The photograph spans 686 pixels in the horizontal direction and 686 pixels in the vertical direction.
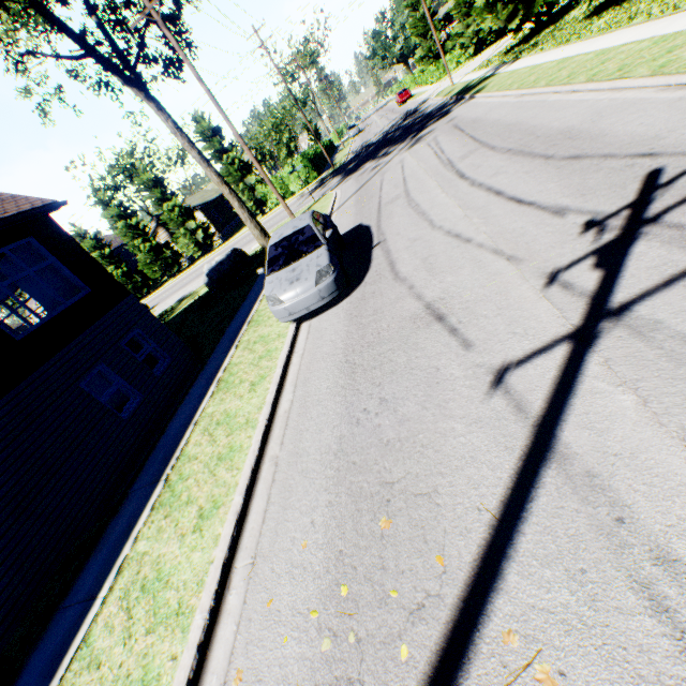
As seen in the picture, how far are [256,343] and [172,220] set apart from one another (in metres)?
36.0

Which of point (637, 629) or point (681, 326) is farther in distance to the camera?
point (681, 326)

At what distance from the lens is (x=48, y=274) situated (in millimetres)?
12039

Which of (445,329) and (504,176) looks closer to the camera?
(445,329)

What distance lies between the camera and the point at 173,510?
515cm

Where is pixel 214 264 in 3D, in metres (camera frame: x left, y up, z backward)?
(7.23, 4.45, -19.36)

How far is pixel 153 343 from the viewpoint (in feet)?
40.6

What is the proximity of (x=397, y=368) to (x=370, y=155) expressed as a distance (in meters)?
24.6

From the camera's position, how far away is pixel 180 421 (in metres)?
7.54

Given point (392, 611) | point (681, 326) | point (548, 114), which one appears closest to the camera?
point (392, 611)

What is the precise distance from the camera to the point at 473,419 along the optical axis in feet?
11.7

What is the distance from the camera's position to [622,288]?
12.3ft

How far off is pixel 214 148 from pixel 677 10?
3333 cm

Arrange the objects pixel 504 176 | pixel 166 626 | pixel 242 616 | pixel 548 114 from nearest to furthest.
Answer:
pixel 242 616 → pixel 166 626 → pixel 504 176 → pixel 548 114

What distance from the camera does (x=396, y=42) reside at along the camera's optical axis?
2534 inches

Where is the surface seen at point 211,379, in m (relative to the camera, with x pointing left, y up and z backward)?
(3.22, -0.91, -8.41)

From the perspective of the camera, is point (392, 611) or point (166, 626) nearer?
point (392, 611)

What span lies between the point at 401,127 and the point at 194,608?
32529 mm

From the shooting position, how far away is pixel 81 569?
17.5 ft

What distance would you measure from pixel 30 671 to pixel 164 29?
1678 centimetres

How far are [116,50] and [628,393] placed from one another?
74.5 feet

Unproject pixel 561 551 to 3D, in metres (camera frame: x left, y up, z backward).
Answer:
(-1.51, -1.44, -2.38)

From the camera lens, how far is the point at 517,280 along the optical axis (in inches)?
192
